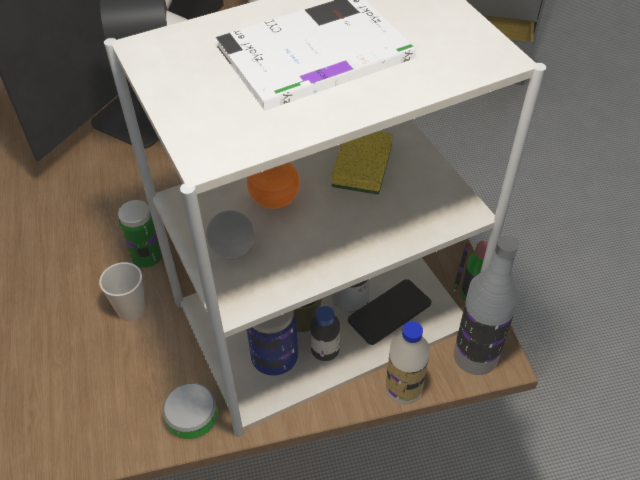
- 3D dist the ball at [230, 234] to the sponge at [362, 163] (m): 0.25
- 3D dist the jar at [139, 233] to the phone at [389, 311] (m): 0.46
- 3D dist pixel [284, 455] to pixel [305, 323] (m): 0.78
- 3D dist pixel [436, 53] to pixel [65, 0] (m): 0.78
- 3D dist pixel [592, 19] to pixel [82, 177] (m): 2.43
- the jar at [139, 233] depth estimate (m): 1.32
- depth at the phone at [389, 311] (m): 1.31
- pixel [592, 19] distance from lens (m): 3.15
